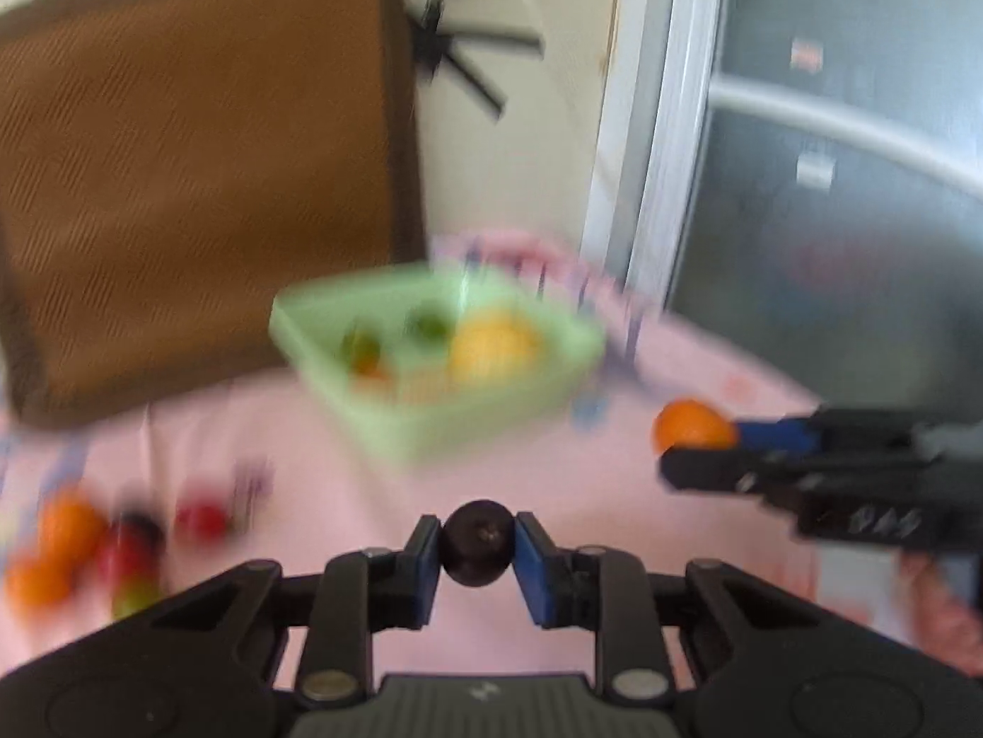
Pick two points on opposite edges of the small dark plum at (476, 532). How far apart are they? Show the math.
Actual size ~ 2.4 cm
Opposite edges: (475, 587), (478, 500)
Apparent size = sqrt((478 - 475)**2 + (587 - 500)**2) = 87 px
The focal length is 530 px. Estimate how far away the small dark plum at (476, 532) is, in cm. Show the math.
Depth = focal length * actual size / apparent size = 530 * 2.4 / 87 = 14.6 cm
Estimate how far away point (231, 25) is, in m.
0.278
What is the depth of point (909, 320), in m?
0.368
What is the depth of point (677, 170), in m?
0.513
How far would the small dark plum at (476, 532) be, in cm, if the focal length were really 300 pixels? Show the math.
Depth = focal length * actual size / apparent size = 300 * 2.4 / 87 = 8.3 cm
